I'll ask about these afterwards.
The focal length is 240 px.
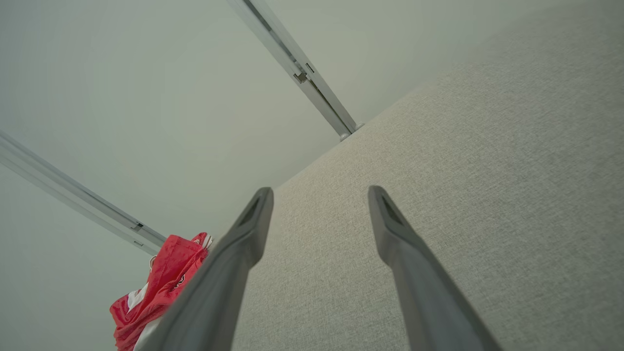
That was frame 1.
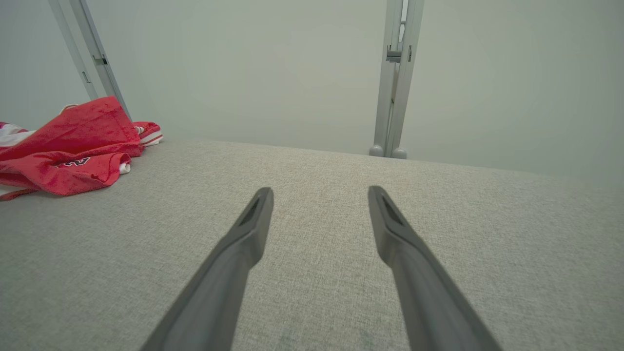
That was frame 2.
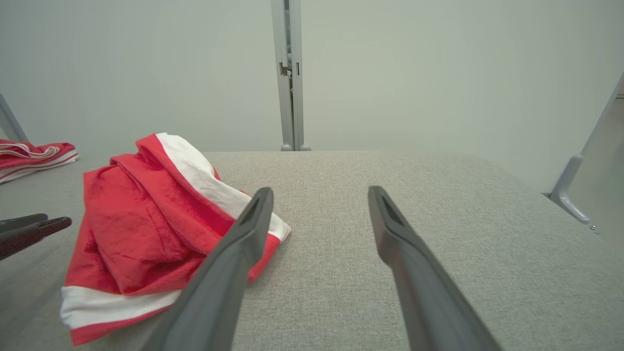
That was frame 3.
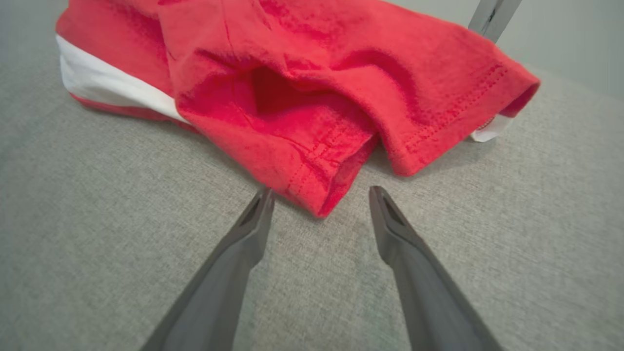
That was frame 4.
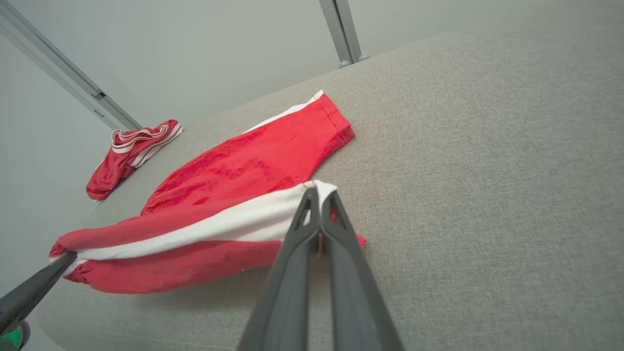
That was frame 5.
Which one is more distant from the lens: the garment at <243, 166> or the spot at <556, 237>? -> The garment at <243, 166> is the more distant one.
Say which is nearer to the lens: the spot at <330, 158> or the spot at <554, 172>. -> The spot at <554, 172> is nearer.
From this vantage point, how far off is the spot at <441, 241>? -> Depth: 20.3 cm.
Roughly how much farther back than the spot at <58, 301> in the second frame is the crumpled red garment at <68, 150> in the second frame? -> By about 16.7 cm.
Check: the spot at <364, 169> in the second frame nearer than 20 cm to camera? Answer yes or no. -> No.
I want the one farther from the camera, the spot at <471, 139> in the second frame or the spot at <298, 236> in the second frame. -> It's the spot at <471, 139> in the second frame.
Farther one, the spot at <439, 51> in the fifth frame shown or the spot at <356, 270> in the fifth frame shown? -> The spot at <439, 51> in the fifth frame shown is the more distant one.
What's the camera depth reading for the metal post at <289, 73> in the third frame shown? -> Roughly 73.3 cm from the viewpoint.
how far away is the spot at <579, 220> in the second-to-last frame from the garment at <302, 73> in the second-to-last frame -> Approximately 17.4 cm.
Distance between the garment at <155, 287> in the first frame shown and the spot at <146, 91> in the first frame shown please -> It's about 64.1 cm.
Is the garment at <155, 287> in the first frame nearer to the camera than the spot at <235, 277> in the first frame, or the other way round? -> Pretty sure it's the spot at <235, 277> in the first frame.
